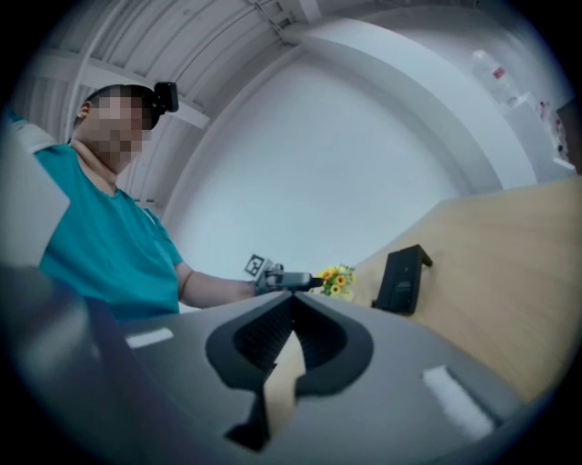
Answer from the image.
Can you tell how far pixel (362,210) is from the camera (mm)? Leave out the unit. 741
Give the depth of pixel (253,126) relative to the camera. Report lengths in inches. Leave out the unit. 37.3
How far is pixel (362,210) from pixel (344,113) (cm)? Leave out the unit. 65.0
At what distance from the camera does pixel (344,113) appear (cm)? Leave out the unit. 71.1
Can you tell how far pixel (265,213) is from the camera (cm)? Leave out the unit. 96.9
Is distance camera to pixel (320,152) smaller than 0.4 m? no
